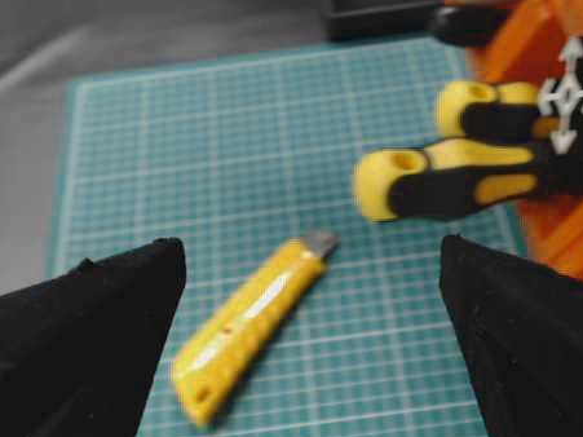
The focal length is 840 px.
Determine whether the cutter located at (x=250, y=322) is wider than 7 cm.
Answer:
No.
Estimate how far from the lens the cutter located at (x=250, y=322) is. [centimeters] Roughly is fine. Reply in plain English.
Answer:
The distance from the camera to the cutter located at (x=250, y=322) is 46 cm.
